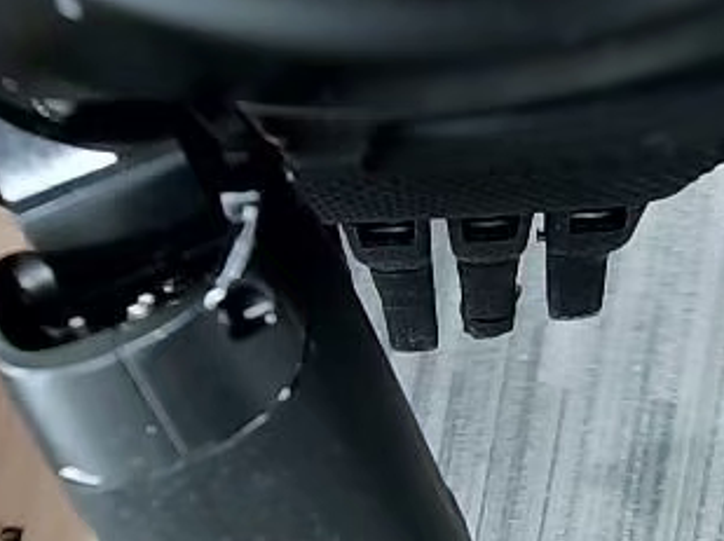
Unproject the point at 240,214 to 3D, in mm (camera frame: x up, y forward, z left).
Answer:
(5, 70, 12)

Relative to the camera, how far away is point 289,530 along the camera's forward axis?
0.073m

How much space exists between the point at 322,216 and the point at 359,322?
1.2cm

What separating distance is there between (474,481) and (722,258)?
309 millimetres

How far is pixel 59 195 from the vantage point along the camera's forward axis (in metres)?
0.069

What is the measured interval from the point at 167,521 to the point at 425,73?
0.049m

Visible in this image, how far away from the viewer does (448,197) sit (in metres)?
0.076

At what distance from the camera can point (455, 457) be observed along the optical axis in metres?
0.704

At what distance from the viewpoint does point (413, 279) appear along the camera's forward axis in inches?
5.12

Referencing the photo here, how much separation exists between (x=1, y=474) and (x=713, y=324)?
846 millimetres

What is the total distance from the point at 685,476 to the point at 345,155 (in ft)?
2.046

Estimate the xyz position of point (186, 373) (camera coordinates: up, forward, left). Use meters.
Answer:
(-0.010, 0.066, 0.016)

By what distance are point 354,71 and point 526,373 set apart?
666 millimetres

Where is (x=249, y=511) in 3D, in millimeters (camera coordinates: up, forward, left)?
(-25, 71, 12)

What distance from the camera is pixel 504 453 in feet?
2.228

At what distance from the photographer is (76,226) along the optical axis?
70mm

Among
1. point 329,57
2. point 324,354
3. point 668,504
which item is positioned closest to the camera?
point 329,57

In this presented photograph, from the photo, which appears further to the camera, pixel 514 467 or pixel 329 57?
pixel 514 467

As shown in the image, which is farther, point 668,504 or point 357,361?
point 668,504

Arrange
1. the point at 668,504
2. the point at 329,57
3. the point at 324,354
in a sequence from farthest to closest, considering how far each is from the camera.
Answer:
1. the point at 668,504
2. the point at 324,354
3. the point at 329,57

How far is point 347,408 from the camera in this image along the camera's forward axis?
7.6 centimetres

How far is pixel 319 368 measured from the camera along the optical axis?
7.4cm

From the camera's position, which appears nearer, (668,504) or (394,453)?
(394,453)
